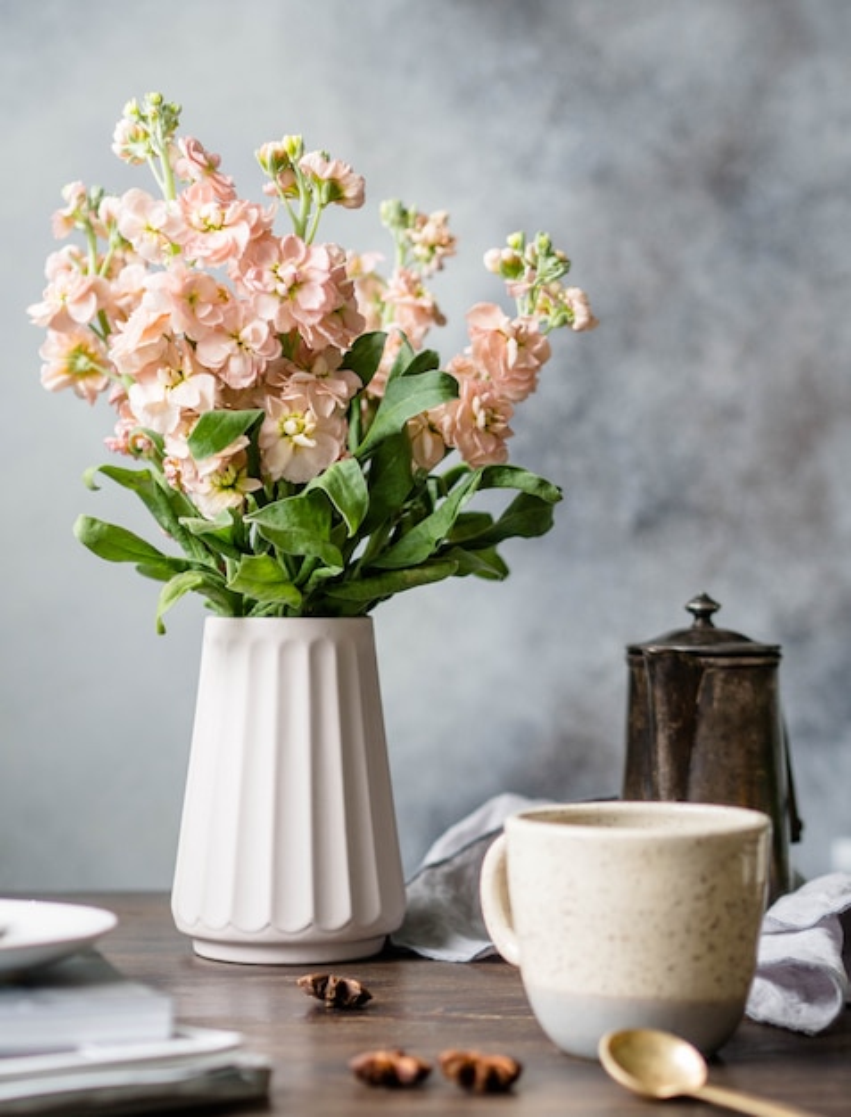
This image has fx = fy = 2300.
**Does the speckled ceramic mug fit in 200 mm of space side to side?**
yes

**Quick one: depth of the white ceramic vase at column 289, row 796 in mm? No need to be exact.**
1187

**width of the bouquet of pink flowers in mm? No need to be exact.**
297

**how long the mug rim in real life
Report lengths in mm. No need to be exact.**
117

